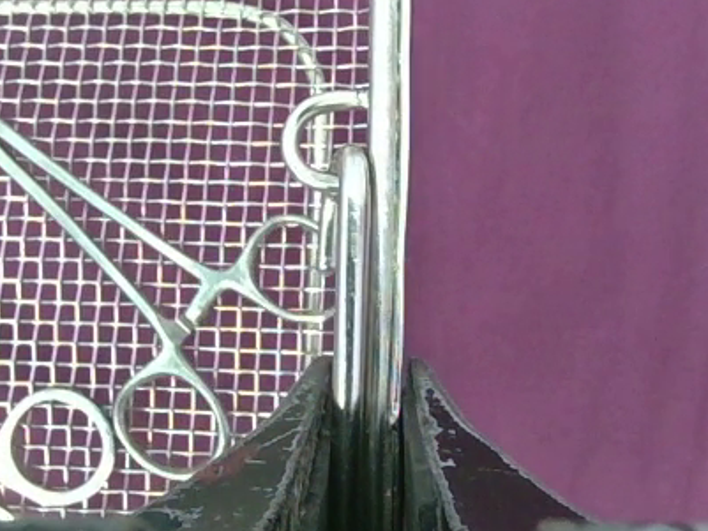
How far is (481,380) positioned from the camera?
20.0 cm

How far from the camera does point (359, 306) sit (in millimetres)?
114

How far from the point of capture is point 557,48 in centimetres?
19.7

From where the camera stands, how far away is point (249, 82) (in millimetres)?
207

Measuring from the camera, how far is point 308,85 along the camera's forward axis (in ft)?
0.68

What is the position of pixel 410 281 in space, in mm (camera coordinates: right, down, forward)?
(15, 4, 203)

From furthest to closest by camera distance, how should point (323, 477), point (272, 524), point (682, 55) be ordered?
point (682, 55)
point (323, 477)
point (272, 524)

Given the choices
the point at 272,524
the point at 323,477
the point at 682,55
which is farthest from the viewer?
the point at 682,55

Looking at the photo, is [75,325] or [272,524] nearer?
[272,524]

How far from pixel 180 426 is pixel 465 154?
101mm

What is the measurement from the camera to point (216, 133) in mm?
209

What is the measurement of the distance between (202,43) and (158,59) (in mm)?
13

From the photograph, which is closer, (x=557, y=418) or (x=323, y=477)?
(x=323, y=477)

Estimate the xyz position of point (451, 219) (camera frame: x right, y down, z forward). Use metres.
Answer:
(0.026, -0.012, 0.202)

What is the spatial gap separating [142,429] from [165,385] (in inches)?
0.48

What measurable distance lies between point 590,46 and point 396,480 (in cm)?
13.7

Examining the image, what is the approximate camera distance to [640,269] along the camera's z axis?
194 mm

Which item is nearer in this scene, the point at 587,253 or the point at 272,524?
the point at 272,524

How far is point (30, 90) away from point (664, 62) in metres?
0.17

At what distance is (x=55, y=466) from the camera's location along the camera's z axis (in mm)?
197

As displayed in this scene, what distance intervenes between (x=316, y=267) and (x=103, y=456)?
72 millimetres

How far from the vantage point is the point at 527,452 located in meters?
0.20

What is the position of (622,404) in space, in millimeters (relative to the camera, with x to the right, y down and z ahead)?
(70, 36, 194)
